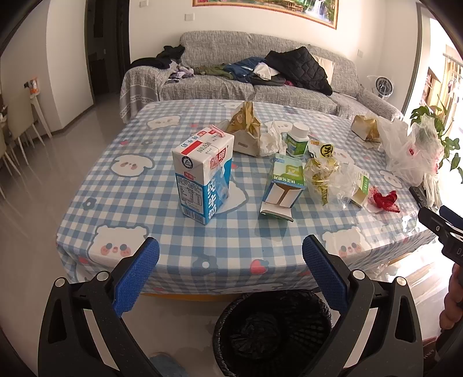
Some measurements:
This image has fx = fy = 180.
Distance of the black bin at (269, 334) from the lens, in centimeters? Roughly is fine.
43 centimeters.
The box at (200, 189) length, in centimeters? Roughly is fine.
12 centimeters.
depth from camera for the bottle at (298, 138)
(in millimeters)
342 millimeters.
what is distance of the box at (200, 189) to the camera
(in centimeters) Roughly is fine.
19 centimeters.
